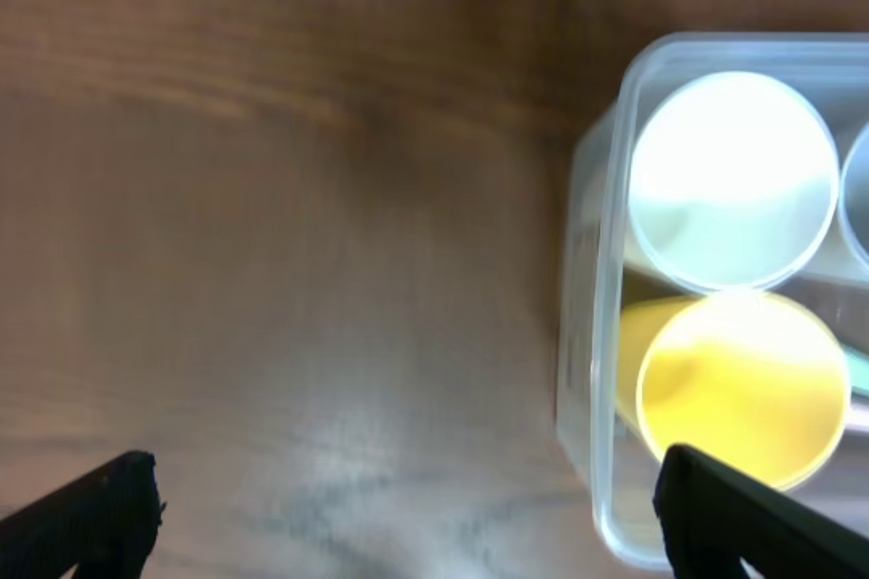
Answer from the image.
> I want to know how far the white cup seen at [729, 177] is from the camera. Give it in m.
About 0.190 meters.
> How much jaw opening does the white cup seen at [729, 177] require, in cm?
About 7.3 centimeters.
